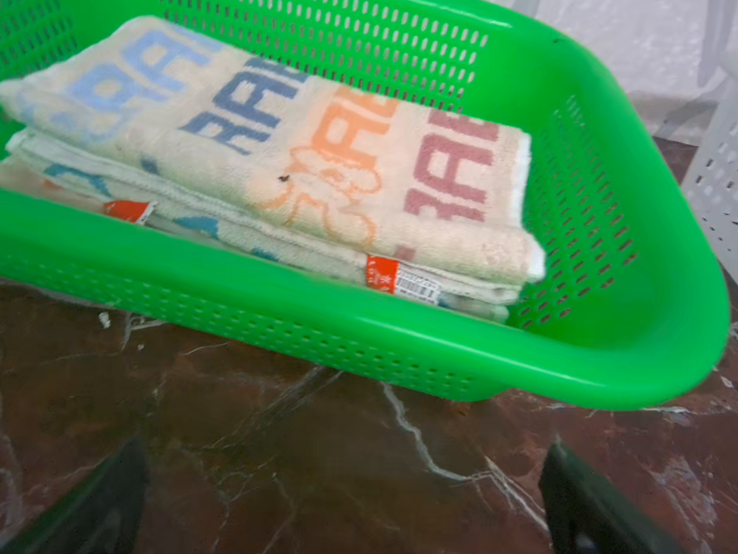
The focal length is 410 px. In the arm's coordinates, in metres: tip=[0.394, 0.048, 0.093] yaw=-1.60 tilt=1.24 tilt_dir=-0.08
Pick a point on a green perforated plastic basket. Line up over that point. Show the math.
Green perforated plastic basket: pixel (643, 366)
Spot straight below the gripper: (305, 545)
Gap right in the picture ≈ 0.084 m
Gap up in the picture ≈ 0.025 m
Picture right, in the arm's axes = (cos(yaw), sin(yaw)) = (cos(-1.60), sin(-1.60)) = (-0.029, -1.000)
Picture up, in the arm's axes = (-sin(yaw), cos(yaw)) = (1.000, -0.029)
Move = gap right × picture right + gap up × picture up = 0.084 × (-0.029, -1.000) + 0.025 × (1.000, -0.029) = (0.023, -0.085) m
New position = tip + move = (0.394, 0.048) + (0.023, -0.085) = (0.417, -0.037) m
Length of the move = √(0.023² + (-0.085)²) = 0.088 m
Already lined up (within 0.02 m)? 0.088 ≥ 0.02, so no
